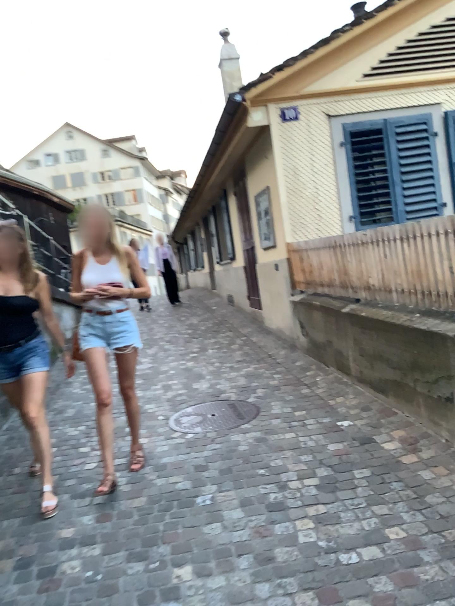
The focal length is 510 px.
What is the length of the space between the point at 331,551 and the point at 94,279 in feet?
6.52

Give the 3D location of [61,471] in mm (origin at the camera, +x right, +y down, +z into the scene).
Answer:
(-1055, 1120, 3238)

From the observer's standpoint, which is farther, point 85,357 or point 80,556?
point 85,357

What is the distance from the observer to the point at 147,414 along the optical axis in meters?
4.22

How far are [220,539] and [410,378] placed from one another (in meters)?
1.75

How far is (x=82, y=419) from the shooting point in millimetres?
4242

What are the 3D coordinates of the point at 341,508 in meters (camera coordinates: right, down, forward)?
(0.56, 1.04, 2.46)

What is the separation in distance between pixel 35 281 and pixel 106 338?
56cm

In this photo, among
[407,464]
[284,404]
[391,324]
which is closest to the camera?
[407,464]

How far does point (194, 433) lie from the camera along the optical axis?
3.68 metres

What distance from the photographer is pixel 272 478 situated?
285 centimetres

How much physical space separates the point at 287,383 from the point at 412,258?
1.85 metres

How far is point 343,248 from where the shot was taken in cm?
426

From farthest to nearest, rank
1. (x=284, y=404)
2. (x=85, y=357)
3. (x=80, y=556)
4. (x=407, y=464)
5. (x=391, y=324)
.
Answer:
(x=284, y=404) → (x=391, y=324) → (x=85, y=357) → (x=407, y=464) → (x=80, y=556)

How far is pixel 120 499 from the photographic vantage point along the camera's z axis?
9.16 ft

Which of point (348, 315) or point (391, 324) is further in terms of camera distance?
point (348, 315)

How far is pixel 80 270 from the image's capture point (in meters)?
3.19

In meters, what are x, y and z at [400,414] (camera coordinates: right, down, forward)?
(1.21, 0.82, 3.52)

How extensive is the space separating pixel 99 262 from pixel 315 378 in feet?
7.99

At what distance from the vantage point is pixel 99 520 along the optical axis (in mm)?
2594

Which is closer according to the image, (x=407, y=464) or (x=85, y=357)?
(x=407, y=464)

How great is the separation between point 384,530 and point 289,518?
0.44 m

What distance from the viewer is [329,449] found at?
313 centimetres
